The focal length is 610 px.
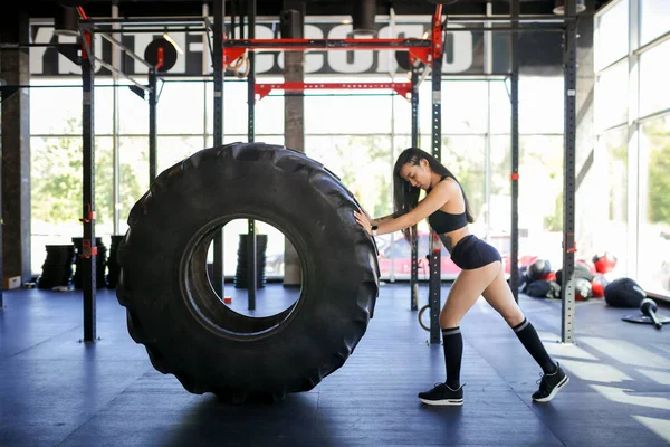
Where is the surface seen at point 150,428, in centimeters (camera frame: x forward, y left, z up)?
(308, 93, -104)

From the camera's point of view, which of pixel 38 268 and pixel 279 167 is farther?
pixel 38 268

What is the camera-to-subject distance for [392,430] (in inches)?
120

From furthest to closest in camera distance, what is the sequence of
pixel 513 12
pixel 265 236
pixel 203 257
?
pixel 265 236 > pixel 513 12 > pixel 203 257

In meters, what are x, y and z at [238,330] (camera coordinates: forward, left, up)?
(3.82, 0.61, -0.67)

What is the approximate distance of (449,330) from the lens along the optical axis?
11.5 ft

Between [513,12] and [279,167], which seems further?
[513,12]

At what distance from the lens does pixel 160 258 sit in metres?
3.14

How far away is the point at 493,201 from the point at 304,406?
26.1 ft

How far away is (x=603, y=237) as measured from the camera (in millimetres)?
9984

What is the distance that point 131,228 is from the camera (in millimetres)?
3201

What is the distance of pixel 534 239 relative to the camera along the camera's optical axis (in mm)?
10680

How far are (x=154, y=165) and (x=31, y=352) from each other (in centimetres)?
257

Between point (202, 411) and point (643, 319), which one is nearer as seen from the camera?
point (202, 411)

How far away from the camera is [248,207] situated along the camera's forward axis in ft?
10.2

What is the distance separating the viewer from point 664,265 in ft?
26.5

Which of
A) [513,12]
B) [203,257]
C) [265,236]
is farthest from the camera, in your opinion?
[265,236]

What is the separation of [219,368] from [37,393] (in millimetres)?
1414

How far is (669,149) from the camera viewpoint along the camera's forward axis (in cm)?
793

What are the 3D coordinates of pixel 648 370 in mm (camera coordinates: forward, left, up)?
(4391, -2258, -1058)

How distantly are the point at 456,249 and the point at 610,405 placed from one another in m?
1.28

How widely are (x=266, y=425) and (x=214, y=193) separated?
1.21 m

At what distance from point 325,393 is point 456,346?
2.77 feet
